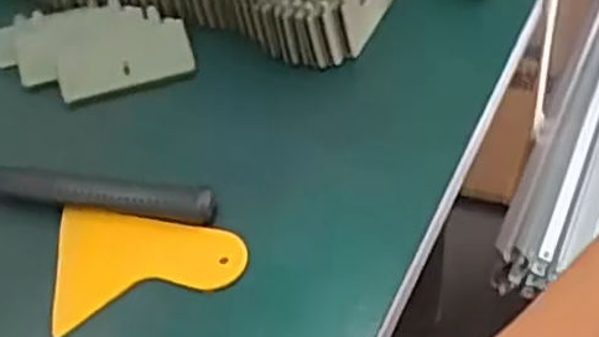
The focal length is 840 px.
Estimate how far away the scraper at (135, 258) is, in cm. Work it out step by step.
Edge pixels: (55, 269), (246, 269)
Actual size ≈ 10.2 cm
Apparent size = 246 − 55 = 191 px
Distance from the camera = focal length × actual size / apparent size = 840 × 10.2 / 191 = 44.9 cm
